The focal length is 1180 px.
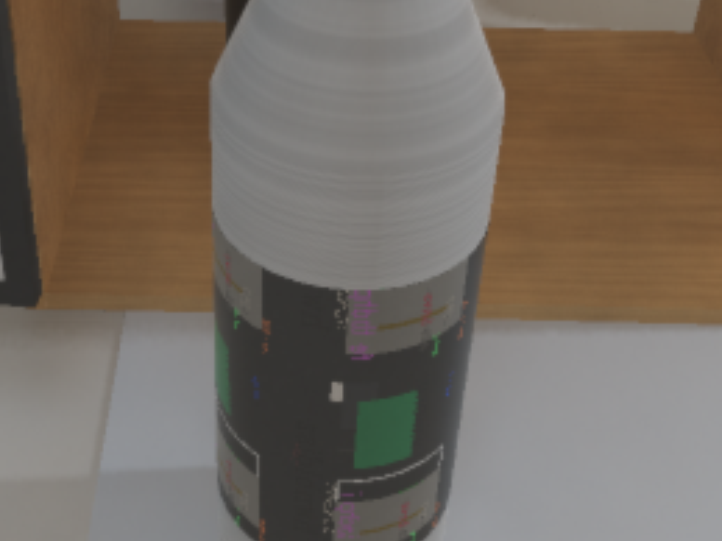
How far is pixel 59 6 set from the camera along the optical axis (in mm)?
501

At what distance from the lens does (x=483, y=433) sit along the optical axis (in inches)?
18.41

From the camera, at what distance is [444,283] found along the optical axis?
1.008 feet

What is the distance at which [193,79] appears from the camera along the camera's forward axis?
63.7 cm

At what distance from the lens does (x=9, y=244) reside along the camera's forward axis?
1.193 feet
